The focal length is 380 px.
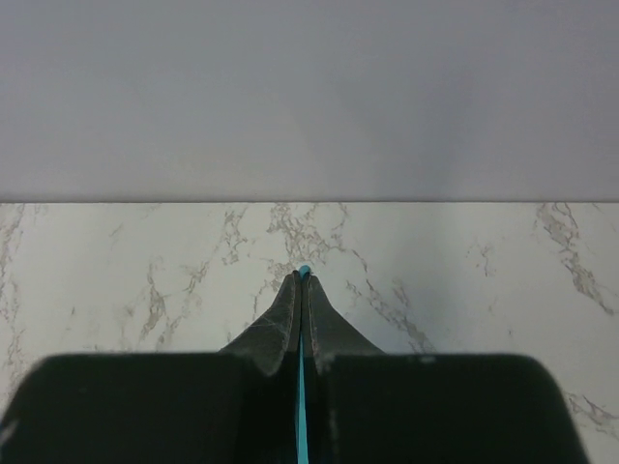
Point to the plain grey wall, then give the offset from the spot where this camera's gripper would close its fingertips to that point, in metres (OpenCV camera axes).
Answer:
(309, 97), offset (0.003, -0.083, 0.025)

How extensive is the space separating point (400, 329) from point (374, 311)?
18 mm

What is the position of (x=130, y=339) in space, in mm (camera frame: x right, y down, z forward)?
(-121, 73, 256)

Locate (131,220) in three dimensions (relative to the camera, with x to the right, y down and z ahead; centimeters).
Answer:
(-14.1, -1.0, 30.1)

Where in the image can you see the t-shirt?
[303, 386]

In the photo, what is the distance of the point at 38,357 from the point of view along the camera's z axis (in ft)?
0.882

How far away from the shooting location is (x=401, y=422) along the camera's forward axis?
1.19 inches

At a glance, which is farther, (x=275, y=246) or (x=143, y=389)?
(x=275, y=246)

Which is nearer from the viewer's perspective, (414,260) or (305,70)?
(305,70)

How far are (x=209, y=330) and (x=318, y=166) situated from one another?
0.412 ft

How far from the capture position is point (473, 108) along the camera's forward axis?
166mm

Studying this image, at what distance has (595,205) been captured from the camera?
8.47 inches

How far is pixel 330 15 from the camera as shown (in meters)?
0.136

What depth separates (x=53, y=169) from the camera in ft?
0.923

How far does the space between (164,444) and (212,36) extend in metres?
0.158

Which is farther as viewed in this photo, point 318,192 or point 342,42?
point 318,192

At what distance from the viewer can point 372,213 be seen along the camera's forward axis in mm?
249

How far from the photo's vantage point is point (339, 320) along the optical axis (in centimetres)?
9.9

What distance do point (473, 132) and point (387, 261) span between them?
0.090m
